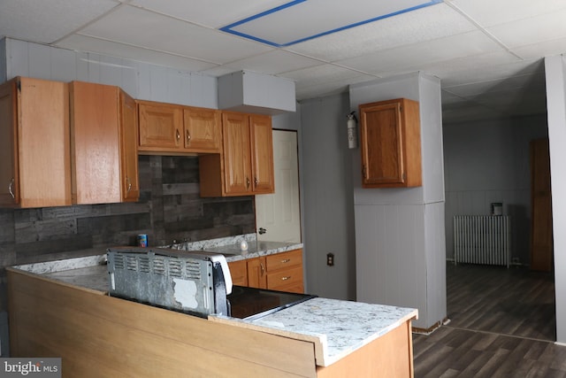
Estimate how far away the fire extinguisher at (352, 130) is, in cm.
473.0
